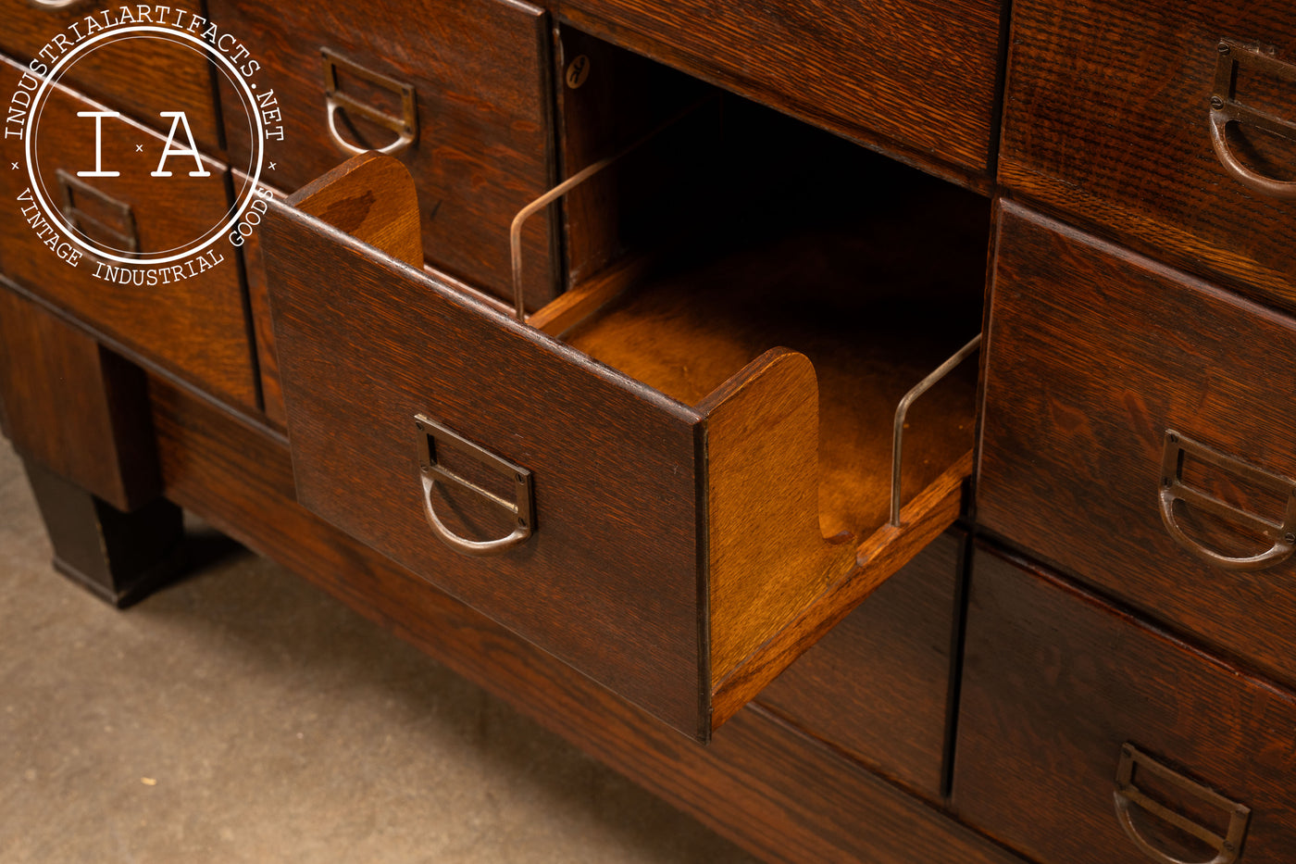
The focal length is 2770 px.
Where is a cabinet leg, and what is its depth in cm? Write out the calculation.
Location: (107, 539)
Endpoints: (23, 466), (174, 575)
Size in the image = √((174 − 23)² + (575 − 466)²) = 186 px
True size ≈ 11.0 cm
Distance from the camera = focal length × true size ÷ size in the image = 2770 × 11.0 ÷ 186 = 163.8 cm
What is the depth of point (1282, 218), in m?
0.94
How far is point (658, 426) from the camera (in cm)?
94.8
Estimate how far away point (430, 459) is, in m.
1.04
